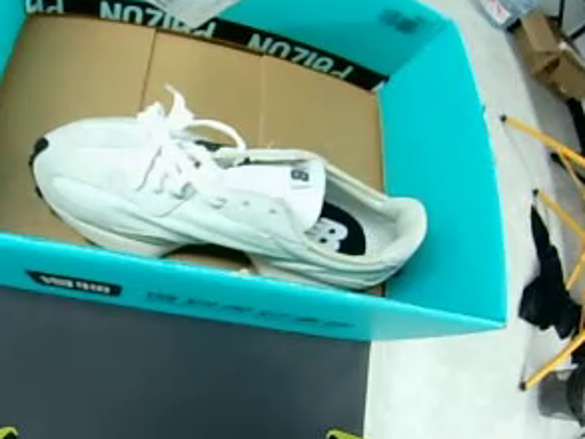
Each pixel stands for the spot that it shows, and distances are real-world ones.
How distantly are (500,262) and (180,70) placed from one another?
325 millimetres

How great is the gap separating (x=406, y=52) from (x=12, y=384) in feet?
1.56

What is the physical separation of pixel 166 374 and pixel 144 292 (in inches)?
4.16

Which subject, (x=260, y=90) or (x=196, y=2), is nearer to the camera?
(x=196, y=2)

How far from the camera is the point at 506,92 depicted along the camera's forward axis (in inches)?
84.20

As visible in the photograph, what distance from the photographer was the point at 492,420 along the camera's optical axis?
1451 mm

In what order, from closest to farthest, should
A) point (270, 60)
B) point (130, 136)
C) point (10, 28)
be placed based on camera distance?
point (130, 136) < point (10, 28) < point (270, 60)

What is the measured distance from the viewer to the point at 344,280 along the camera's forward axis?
1.022ft

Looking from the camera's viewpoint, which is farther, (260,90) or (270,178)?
(260,90)

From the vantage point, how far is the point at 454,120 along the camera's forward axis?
35.3 centimetres

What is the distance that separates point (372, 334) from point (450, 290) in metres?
0.07

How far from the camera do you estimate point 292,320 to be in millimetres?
289

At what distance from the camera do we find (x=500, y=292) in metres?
0.28

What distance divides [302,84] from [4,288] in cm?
35.0

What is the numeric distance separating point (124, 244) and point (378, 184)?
0.26m

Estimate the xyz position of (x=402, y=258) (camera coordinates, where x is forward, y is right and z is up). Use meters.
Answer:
(0.290, 0.078, -0.025)

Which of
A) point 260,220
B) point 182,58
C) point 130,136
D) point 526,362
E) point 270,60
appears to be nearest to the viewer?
point 260,220

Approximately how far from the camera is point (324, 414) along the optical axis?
1.149ft

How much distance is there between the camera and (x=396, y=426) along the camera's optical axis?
1.25 metres

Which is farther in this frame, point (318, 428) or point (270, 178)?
point (318, 428)

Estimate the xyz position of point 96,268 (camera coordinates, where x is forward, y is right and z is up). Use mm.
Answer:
(185, -93, -22)

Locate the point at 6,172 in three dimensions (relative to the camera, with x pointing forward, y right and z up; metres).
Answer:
(0.291, -0.230, 0.048)

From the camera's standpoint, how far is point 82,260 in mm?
171
